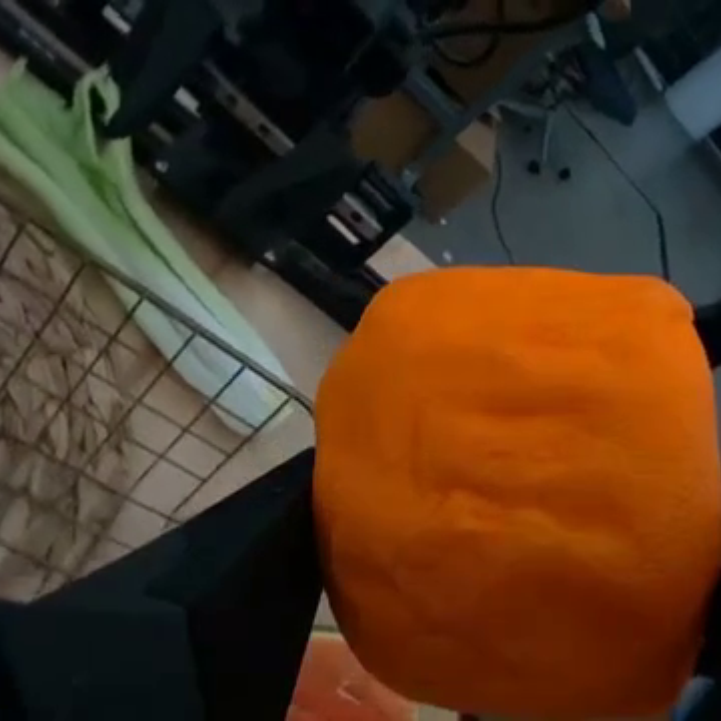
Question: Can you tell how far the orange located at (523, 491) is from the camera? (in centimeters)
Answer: 8.4cm.

